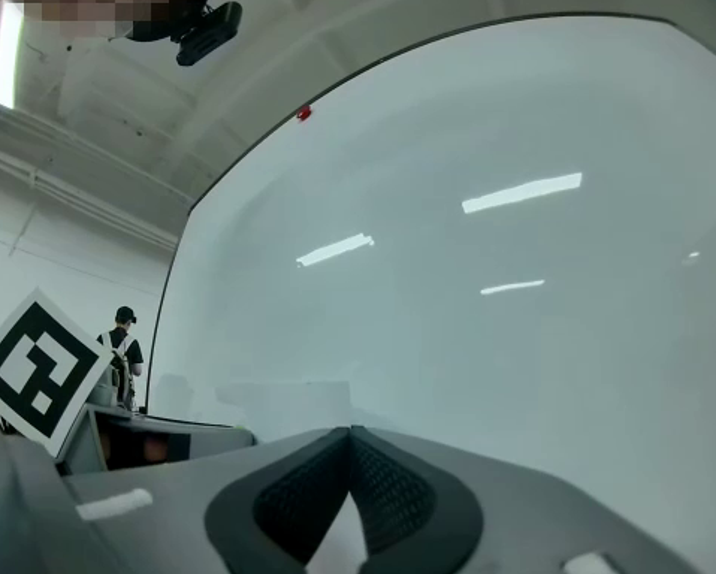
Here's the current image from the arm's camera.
Please report the distance between the lens and point column 456, row 398. Answer in mm.
102 millimetres
Point column 508, row 372 and point column 347, row 319: which of them is farther from the lens?
point column 347, row 319
What is the distance between the camera and point column 447, row 218 (mm)?
140 millimetres
